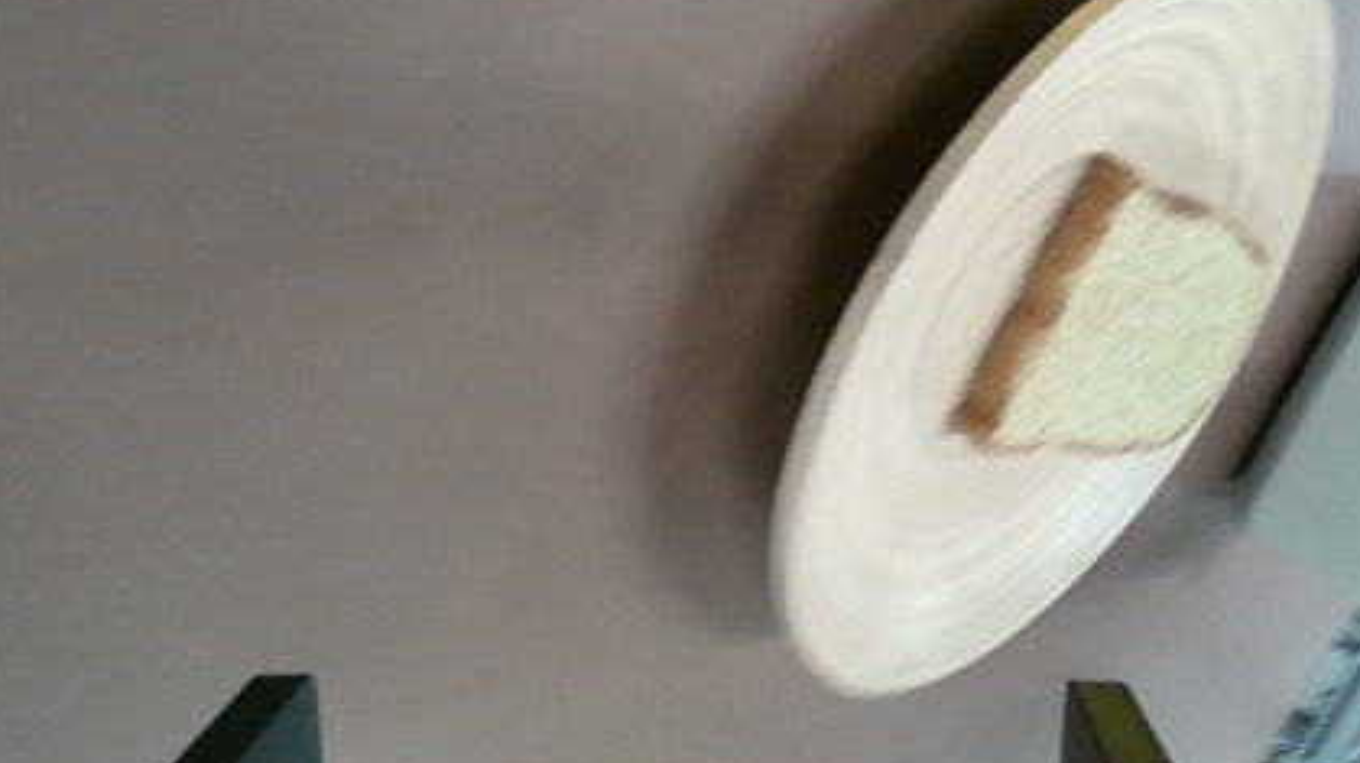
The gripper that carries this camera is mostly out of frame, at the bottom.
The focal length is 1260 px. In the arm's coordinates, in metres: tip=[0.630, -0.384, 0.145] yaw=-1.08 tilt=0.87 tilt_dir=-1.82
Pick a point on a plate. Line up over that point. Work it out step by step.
Plate: pixel (923, 547)
Spot straight below the gripper: (233, 267)
Error right in the picture ~ 0.198 m
Error up in the picture ~ -0.213 m
Picture right, in the arm's axes = (cos(yaw), sin(yaw)) = (cos(-1.08), sin(-1.08)) = (0.471, -0.882)
Picture up, in the arm's axes = (-sin(yaw), cos(yaw)) = (0.882, 0.471)
Move = error right * picture right + error up * picture up = 0.198 * (0.471, -0.882) + (-0.213) * (0.882, 0.471) = (-0.095, -0.275) m
Goal = tip + move = (0.630, -0.384) + (-0.095, -0.275) = (0.535, -0.659) m
Distance to move = sqrt((-0.095)**2 + (-0.275)**2) = 0.291 m
Lined up before moving (within 0.02 m)? 0.291 >= 0.02, so no
